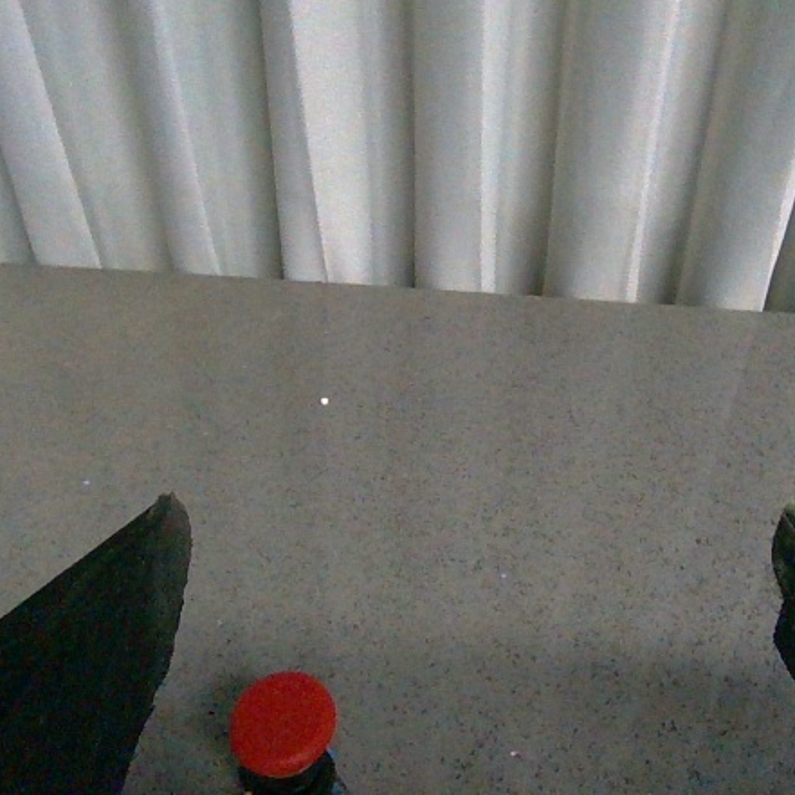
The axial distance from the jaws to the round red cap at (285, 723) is 3.1 in.
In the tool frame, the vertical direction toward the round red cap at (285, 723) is down.
